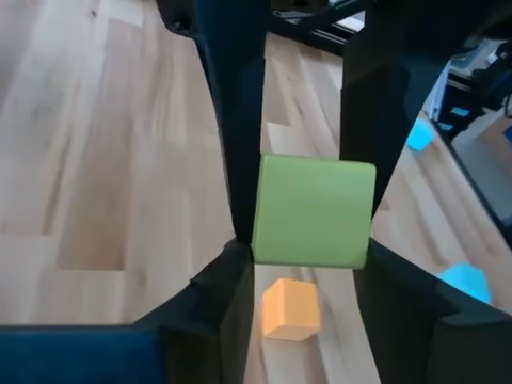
Query: How far vertically does the green cube at x=315, y=209 sit from the gripper's forward line, in the gripper's own frame?
1: 0.8 inches up
2: 0.8 inches down
Result: 1: 0.8 inches up
Query: From this vantage point, how far off is the green cube at x=315, y=209?
1: 5.3 inches
2: 3.6 inches
Result: 2: 3.6 inches
